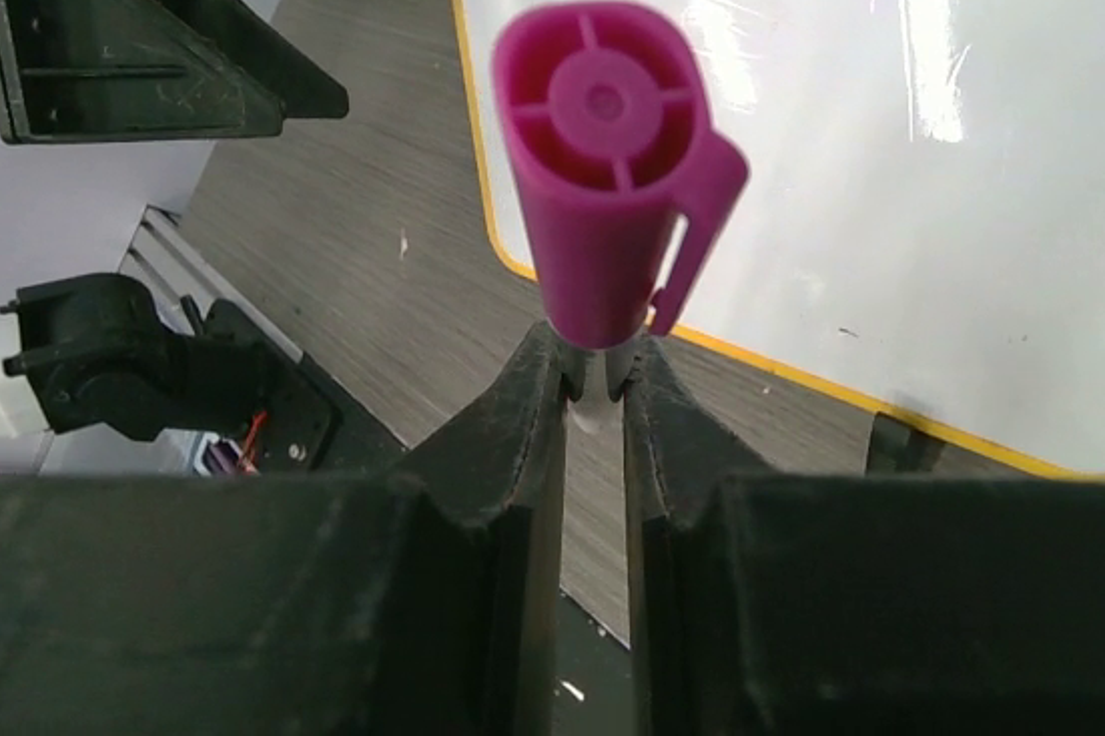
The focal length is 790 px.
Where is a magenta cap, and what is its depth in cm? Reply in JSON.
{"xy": [618, 153], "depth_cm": 6.0}
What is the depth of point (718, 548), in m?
0.042
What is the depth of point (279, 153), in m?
0.626
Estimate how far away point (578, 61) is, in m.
0.062
